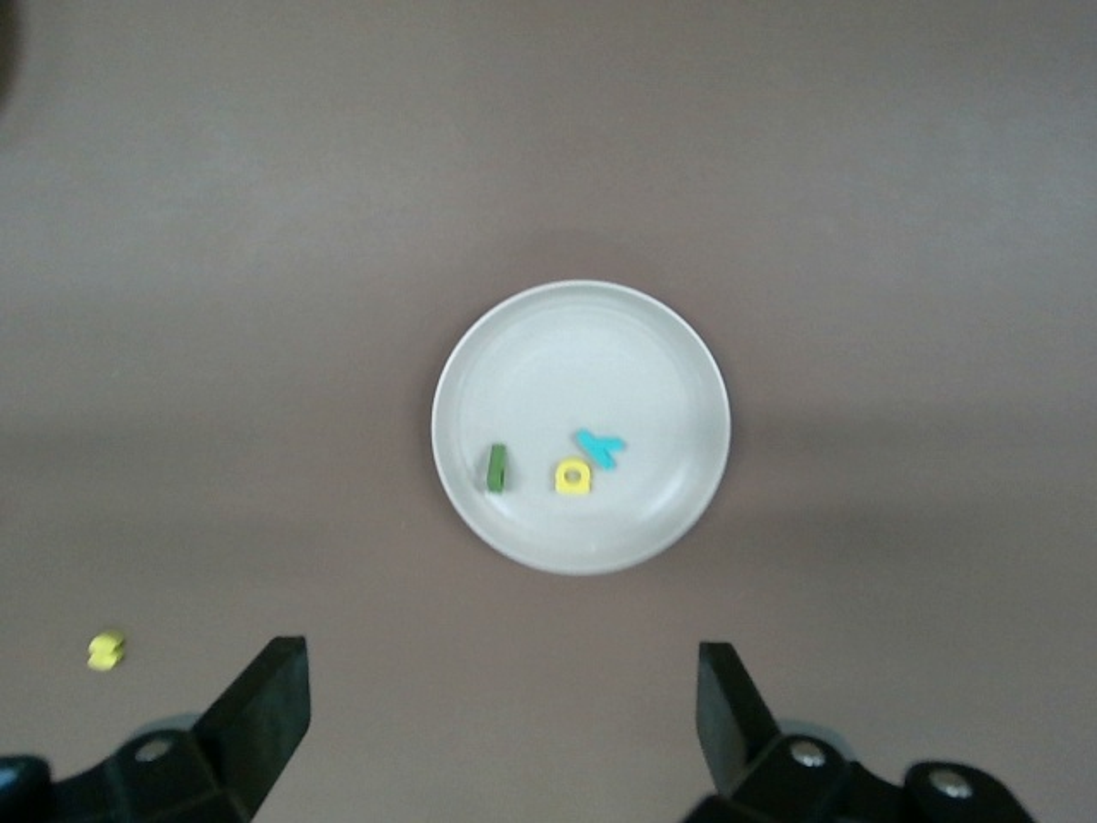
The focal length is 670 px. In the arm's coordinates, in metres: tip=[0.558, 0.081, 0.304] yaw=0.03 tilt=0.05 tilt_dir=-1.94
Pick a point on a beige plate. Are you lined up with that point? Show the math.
Beige plate: at (566, 352)
Going straight down, the gripper lands at: (540, 432)
Gap right in the image ≈ 0.019 m
Gap up in the image ≈ 0.055 m
Image right, in the arm's axes = (cos(yaw), sin(yaw)) = (cos(0.03), sin(0.03)) = (1.000, 0.030)
Image up, in the arm's axes = (-sin(yaw), cos(yaw)) = (-0.030, 1.000)
Move = gap right × image right + gap up × image up = 0.019 × (1.000, 0.030) + 0.055 × (-0.030, 1.000) = (0.017, 0.056) m
Goal = tip + move = (0.558, 0.081) + (0.017, 0.056) = (0.575, 0.137) m
Distance to move = √(0.017² + 0.056²) = 0.059 m
Lined up (within 0.02 m)? 0.059 ≥ 0.02, so no
